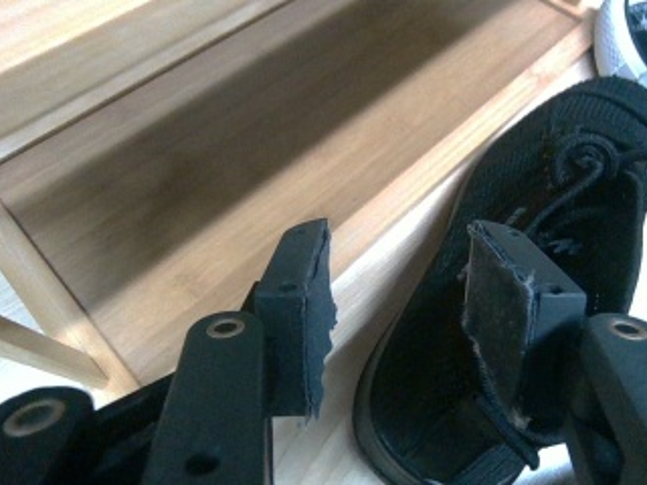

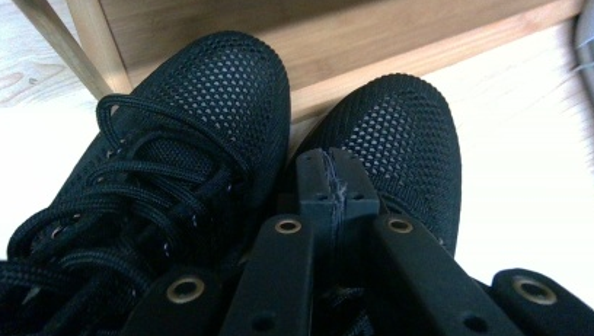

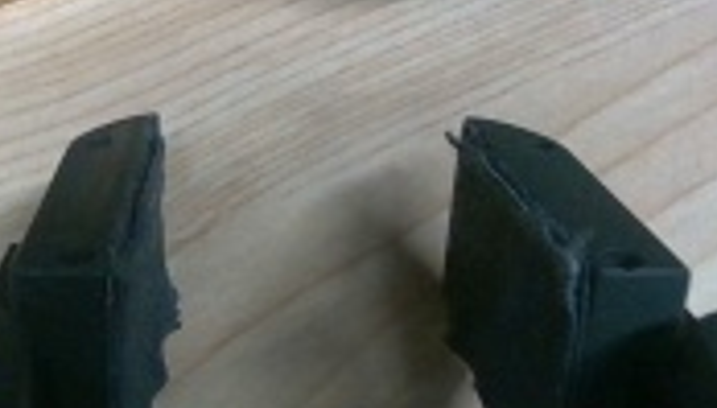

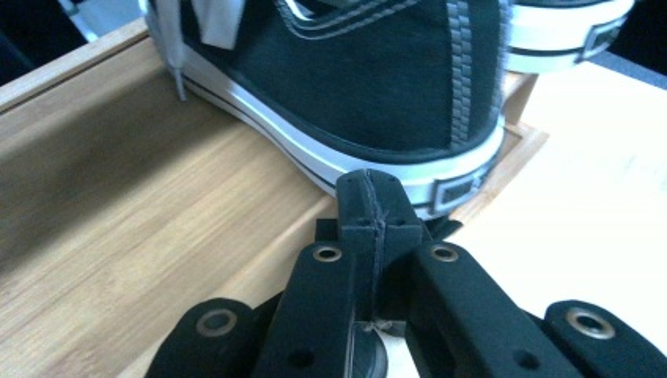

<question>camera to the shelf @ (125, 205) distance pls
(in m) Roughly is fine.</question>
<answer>0.15 m</answer>
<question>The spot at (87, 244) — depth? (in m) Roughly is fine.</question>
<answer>0.14 m</answer>
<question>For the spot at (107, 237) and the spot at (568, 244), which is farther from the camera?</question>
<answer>the spot at (568, 244)</answer>
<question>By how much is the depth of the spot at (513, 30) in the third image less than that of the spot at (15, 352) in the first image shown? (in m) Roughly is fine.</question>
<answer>0.03 m</answer>
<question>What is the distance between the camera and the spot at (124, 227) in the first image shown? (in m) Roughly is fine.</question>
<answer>0.27 m</answer>
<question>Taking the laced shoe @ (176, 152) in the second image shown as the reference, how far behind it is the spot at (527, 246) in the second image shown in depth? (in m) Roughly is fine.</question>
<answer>0.09 m</answer>
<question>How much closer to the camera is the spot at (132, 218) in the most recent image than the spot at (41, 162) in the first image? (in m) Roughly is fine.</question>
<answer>0.15 m</answer>
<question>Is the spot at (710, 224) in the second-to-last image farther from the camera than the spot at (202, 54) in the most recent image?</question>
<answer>no</answer>
